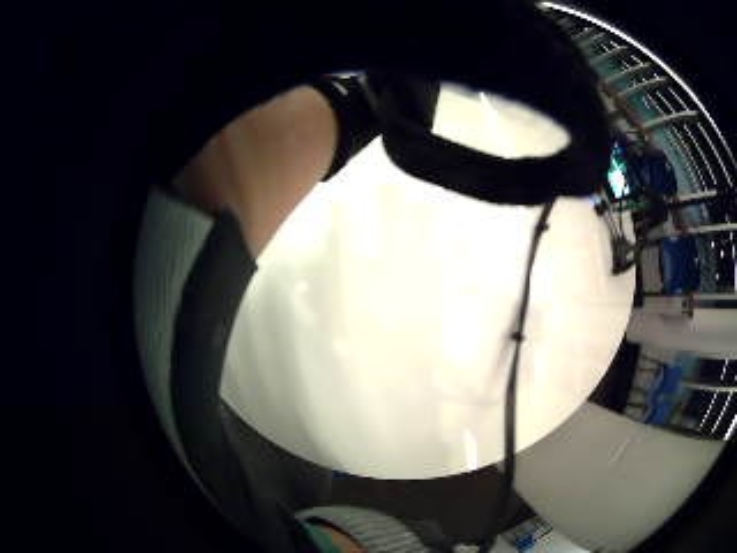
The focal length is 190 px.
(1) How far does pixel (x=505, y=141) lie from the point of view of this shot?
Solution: Maybe 20.4cm.
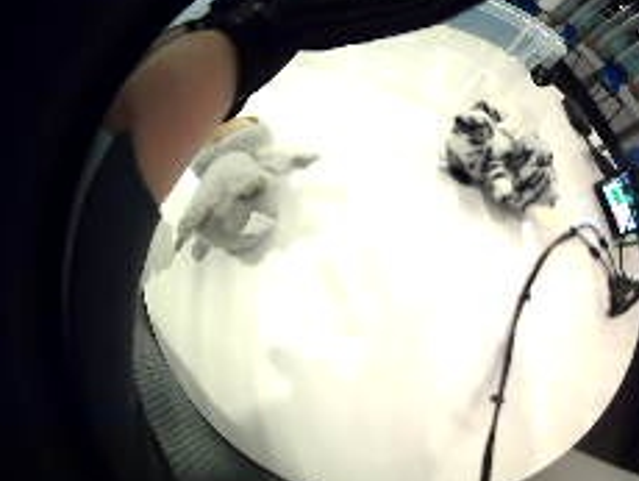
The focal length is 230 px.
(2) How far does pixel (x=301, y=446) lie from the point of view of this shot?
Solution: Maybe 16.2cm.
